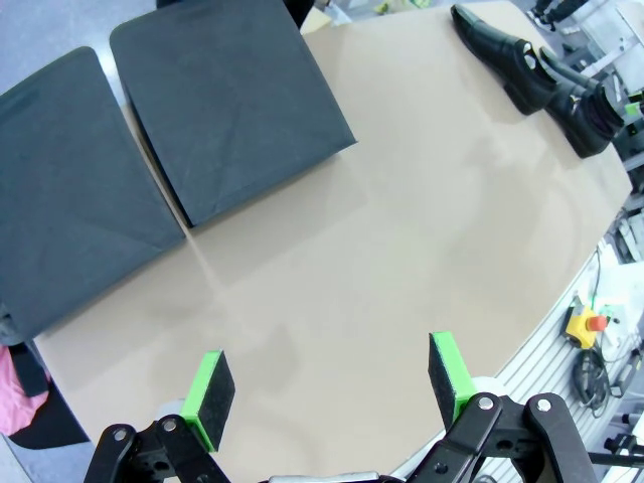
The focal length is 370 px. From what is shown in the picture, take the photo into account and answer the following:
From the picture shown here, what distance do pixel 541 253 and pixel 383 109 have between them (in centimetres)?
36.2

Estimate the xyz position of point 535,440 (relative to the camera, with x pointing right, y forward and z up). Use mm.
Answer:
(59, 80, -54)

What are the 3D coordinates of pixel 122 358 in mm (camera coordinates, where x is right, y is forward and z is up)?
(-231, 361, -127)

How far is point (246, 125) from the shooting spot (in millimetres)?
372

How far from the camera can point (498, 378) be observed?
2.079 feet

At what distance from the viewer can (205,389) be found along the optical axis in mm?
107

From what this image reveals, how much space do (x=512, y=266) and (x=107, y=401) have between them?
0.602 meters

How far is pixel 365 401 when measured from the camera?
1.401 ft

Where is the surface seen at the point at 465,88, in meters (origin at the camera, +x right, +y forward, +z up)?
(0.256, 0.583, 0.289)

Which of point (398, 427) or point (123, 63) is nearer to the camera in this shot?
point (123, 63)

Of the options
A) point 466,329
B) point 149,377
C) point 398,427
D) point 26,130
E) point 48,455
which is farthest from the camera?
point 48,455

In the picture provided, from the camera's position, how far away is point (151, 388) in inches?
14.32

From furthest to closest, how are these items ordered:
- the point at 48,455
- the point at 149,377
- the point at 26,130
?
1. the point at 48,455
2. the point at 149,377
3. the point at 26,130

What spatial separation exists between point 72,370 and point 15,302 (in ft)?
0.372

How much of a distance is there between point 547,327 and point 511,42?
59.9cm

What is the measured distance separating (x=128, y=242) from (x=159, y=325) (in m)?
0.111

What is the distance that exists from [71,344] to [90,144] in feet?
0.754

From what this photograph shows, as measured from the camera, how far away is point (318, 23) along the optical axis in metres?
1.362

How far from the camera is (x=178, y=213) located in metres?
0.395

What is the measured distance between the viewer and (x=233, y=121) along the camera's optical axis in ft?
1.204

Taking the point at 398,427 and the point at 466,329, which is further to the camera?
the point at 466,329

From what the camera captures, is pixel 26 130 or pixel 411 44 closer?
pixel 26 130

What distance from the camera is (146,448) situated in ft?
0.283
